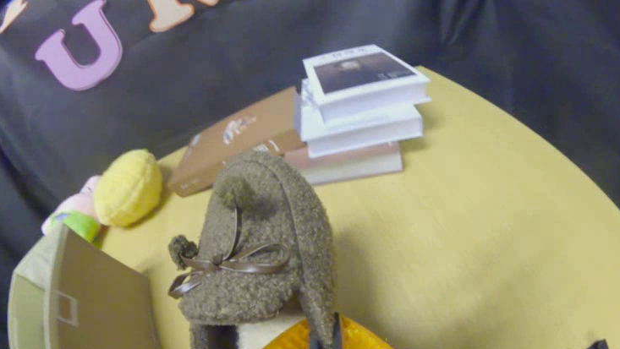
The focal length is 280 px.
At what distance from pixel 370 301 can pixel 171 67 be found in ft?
2.635

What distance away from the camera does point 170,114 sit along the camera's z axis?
761 millimetres

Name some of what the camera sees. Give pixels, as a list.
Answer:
- storage box (79, 321)
- brown fuzzy shoe (256, 253)

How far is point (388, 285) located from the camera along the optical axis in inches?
10.05

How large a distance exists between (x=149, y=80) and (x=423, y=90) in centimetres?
72.3

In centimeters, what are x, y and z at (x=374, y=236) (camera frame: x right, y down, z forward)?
(7.5, 8.2, 31.0)

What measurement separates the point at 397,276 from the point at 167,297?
318 millimetres

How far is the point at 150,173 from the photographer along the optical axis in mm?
484

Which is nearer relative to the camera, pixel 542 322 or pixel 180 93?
pixel 542 322

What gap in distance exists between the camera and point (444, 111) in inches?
18.61

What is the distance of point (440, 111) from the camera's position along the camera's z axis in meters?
0.475

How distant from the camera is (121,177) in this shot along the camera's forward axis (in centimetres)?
45.2

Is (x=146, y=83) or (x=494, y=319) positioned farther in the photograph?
(x=146, y=83)

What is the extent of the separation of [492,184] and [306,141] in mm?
264

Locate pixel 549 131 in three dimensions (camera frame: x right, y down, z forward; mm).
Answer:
(678, -181, 574)

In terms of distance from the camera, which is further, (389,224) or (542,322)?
(389,224)

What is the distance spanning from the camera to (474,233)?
0.268m

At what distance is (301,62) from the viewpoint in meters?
0.745
